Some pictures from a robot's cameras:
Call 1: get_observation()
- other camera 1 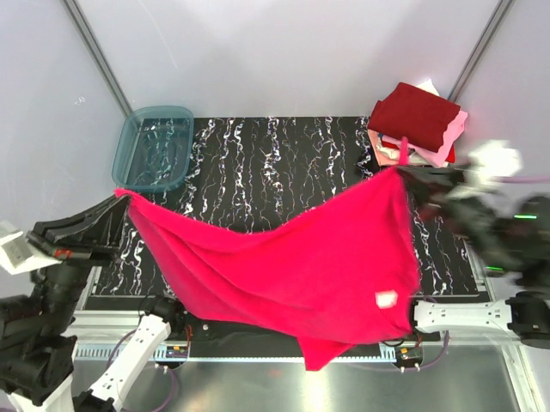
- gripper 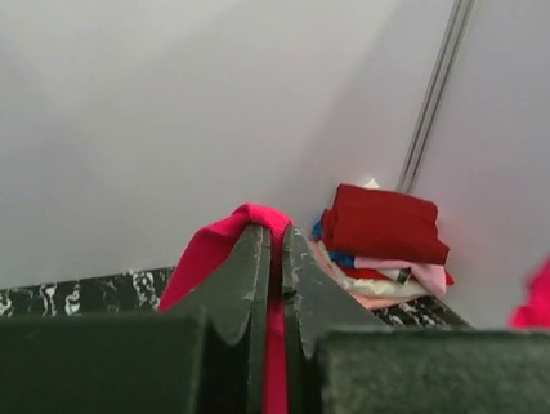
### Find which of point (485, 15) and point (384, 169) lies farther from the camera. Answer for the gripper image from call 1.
Point (384, 169), it's more distant.

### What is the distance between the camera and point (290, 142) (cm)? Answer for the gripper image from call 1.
Close to 101.2 centimetres.

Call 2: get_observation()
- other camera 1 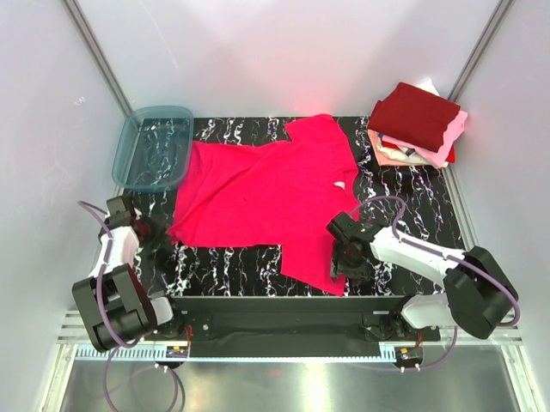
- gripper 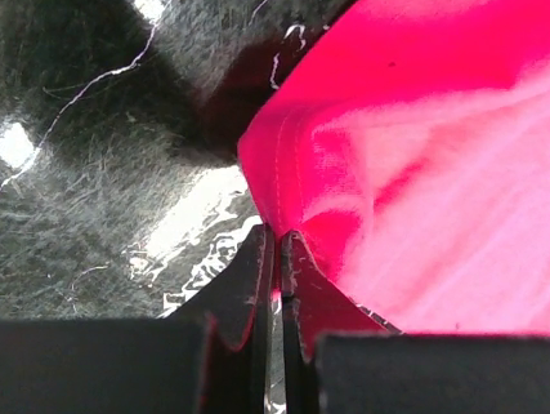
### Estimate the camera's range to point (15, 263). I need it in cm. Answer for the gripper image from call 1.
86.0 centimetres.

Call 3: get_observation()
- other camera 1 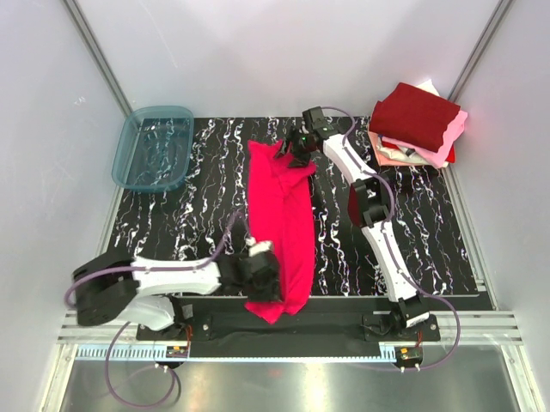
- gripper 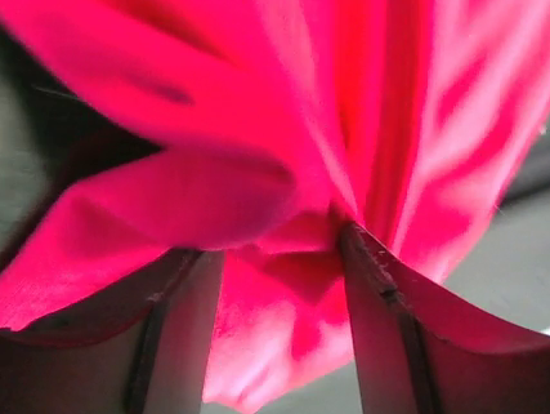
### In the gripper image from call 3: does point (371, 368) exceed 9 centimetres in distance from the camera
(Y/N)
Y

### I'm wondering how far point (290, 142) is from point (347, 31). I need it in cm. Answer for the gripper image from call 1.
Somewhere around 24.2 centimetres.

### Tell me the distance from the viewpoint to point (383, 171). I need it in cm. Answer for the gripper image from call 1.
I'd say 119.2 centimetres.

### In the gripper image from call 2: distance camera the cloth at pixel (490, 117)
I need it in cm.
Maybe 21.2 centimetres.

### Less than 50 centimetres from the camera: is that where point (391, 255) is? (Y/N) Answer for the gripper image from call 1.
N

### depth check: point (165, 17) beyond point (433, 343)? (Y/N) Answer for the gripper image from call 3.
Y

